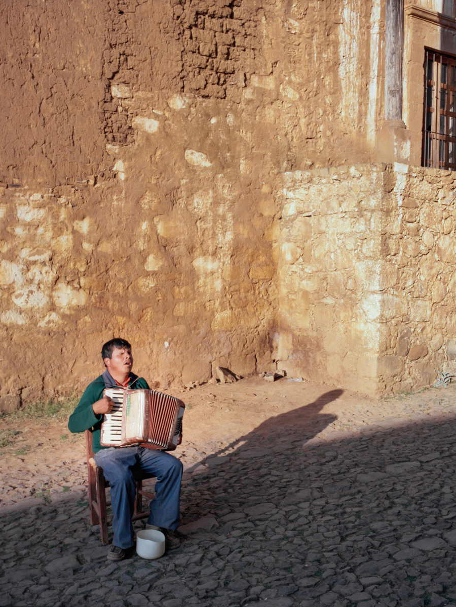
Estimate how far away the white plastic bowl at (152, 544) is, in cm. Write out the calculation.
Edge pixels: (150, 529), (150, 559)
Actual size ≈ 15.1 cm
Apparent size = 559 - 529 = 30 px
Focal length ≈ 600 px
Depth = focal length * actual size / apparent size = 600 * 15.1 / 30 = 302.0 cm
